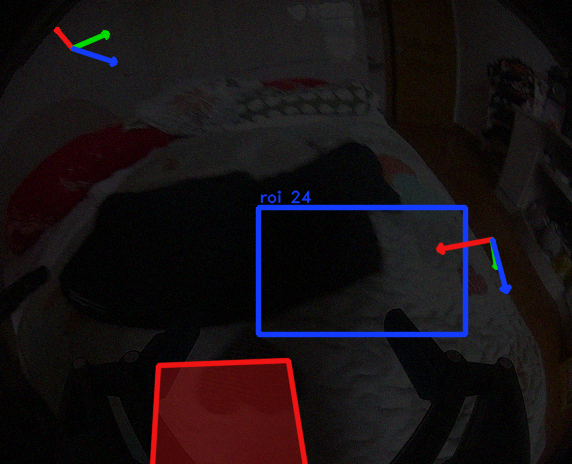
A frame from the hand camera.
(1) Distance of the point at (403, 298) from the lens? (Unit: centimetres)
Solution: 16.2
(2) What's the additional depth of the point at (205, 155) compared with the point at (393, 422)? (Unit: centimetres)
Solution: 35.6
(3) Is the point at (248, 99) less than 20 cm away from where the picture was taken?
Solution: no
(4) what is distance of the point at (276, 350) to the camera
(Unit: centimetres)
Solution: 14.9
